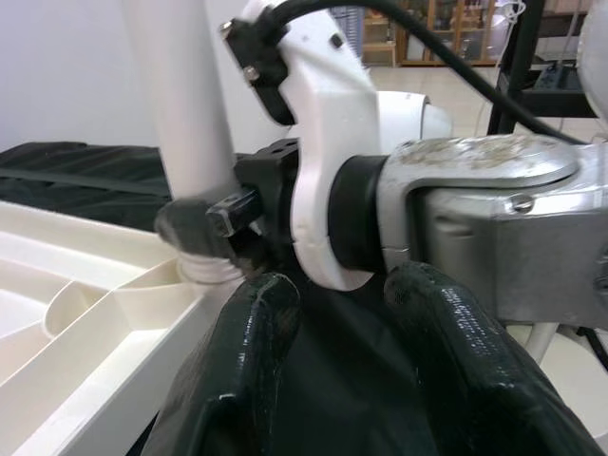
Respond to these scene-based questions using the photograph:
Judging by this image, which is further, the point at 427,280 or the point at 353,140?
the point at 353,140

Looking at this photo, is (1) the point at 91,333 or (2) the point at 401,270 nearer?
(2) the point at 401,270

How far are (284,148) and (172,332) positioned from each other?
0.100 meters

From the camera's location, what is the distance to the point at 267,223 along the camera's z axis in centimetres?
14.0

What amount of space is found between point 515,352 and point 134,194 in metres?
0.411

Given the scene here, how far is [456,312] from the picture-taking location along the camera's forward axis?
6.9 centimetres

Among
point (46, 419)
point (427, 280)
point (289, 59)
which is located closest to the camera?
point (427, 280)

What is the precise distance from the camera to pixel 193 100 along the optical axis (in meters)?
0.154

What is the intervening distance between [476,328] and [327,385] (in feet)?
0.474

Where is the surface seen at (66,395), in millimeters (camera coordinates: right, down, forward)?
(-114, 80, 183)

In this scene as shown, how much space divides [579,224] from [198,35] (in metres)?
0.141

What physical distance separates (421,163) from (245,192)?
62 millimetres

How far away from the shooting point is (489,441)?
0.059 meters

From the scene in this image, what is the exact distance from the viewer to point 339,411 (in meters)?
0.183

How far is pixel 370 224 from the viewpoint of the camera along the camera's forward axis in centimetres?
12.0

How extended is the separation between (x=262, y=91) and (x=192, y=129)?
0.042 m

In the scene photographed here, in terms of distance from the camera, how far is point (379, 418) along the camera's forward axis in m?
0.176

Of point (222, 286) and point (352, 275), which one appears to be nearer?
point (352, 275)

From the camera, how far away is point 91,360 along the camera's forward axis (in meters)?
0.194

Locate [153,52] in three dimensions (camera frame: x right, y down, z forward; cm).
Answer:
(-5.9, -6.7, 14.7)

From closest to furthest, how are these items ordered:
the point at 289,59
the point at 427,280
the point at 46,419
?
the point at 427,280, the point at 289,59, the point at 46,419

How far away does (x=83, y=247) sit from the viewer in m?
0.284

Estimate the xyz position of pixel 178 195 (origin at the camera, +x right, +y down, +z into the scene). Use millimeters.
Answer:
(-57, -14, 171)
